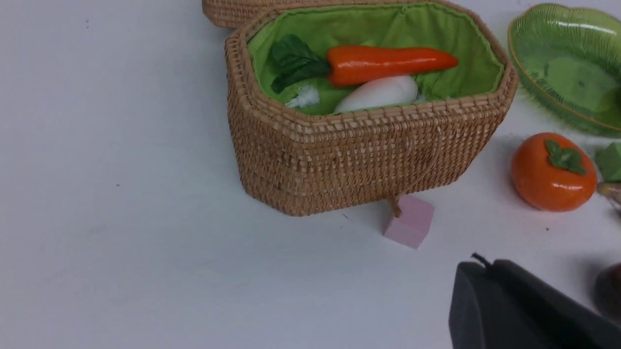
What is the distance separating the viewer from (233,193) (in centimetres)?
45.4

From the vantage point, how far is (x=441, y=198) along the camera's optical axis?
0.485 meters

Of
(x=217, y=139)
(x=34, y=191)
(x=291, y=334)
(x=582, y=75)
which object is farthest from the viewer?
(x=582, y=75)

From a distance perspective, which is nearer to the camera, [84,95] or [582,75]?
[84,95]

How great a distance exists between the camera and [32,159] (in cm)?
44.6

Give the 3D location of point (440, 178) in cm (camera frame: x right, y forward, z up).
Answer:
(13.7, 47.2, -0.4)

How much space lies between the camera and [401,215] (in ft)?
1.359

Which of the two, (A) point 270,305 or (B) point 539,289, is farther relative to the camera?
(A) point 270,305

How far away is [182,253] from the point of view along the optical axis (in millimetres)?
407

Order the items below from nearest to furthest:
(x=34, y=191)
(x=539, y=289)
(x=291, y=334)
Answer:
(x=539, y=289)
(x=291, y=334)
(x=34, y=191)

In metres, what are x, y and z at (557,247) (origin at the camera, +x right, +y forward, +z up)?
(0.258, 0.471, -0.076)

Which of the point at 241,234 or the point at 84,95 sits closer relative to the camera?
the point at 241,234

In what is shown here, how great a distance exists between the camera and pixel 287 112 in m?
0.357

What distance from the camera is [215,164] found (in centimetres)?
47.2

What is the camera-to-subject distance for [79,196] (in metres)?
0.429

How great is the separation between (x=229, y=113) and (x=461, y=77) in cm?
25.4

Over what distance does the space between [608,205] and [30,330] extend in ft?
1.937

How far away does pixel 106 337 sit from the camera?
355 mm

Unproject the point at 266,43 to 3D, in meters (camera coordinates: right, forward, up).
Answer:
(-0.042, 0.431, 0.126)

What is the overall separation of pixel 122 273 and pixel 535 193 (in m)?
0.404

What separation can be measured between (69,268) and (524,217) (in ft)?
1.479

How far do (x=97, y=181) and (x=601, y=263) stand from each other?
0.518m

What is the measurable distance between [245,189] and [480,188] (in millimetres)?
260
